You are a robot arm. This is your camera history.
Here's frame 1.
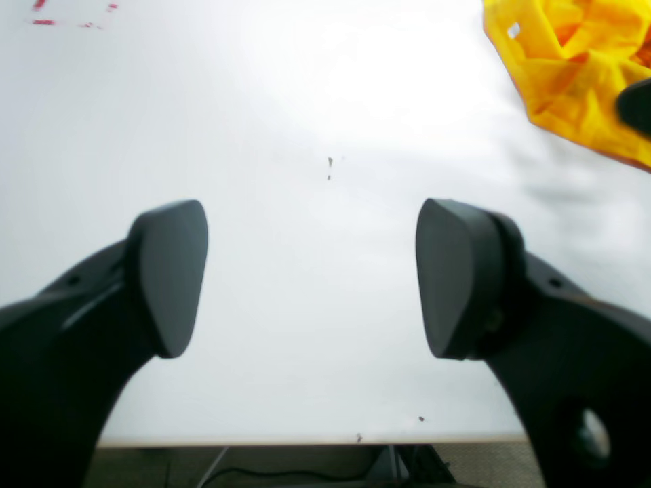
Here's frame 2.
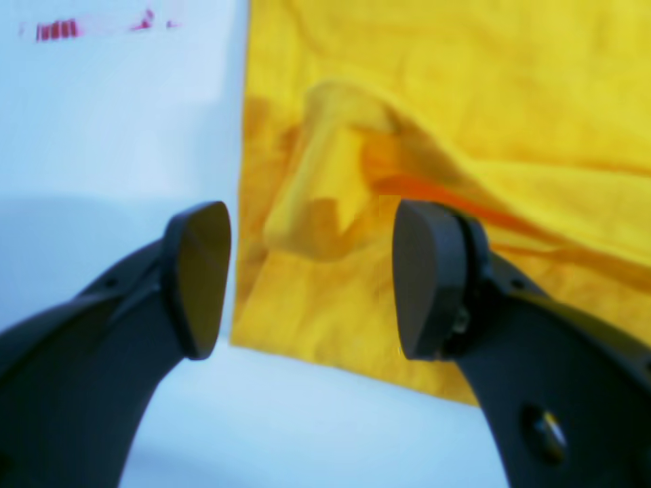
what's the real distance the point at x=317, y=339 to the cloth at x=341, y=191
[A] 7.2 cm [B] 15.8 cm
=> [A]
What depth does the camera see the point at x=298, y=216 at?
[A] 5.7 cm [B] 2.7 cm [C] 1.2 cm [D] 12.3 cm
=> [D]
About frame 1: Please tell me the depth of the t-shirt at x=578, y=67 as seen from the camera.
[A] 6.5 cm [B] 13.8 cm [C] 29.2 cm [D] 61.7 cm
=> [C]
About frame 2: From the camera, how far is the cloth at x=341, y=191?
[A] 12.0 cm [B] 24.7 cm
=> [A]
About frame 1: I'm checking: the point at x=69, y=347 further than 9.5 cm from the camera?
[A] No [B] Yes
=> [A]
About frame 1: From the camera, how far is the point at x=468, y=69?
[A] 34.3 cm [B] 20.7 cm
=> [A]
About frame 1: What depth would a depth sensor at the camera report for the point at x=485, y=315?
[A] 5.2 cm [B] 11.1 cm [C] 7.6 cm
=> [C]
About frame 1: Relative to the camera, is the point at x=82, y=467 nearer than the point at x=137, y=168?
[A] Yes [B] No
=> [A]
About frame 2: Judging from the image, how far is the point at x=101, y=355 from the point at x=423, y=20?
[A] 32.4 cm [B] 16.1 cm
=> [B]
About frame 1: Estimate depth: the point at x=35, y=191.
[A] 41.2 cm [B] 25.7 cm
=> [B]
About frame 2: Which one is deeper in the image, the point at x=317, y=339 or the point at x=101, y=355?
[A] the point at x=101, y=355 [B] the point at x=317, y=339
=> [B]
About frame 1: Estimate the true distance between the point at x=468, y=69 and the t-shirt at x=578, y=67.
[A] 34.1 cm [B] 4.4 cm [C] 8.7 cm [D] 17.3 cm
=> [C]
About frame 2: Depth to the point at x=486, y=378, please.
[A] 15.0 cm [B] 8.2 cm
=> [B]
